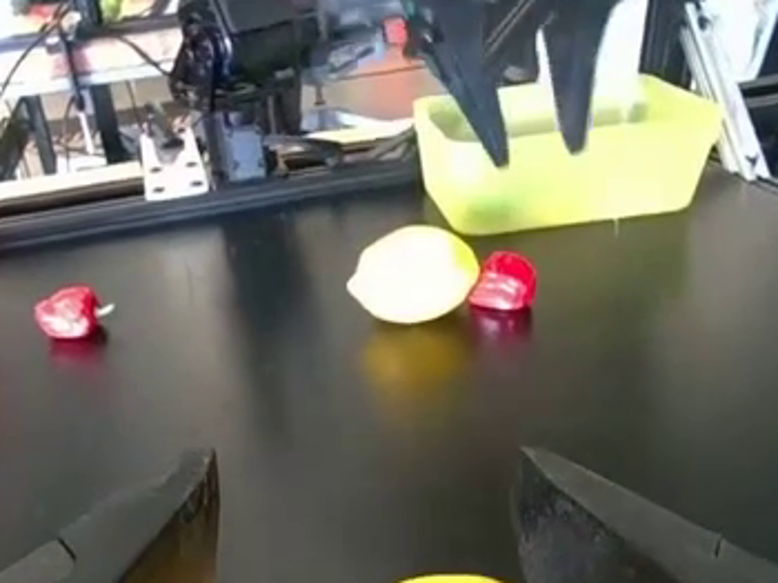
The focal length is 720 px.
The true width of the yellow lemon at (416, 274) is 59 mm.
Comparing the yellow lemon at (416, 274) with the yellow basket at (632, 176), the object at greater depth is the yellow basket.
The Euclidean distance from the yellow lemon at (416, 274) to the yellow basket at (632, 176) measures 195 mm.
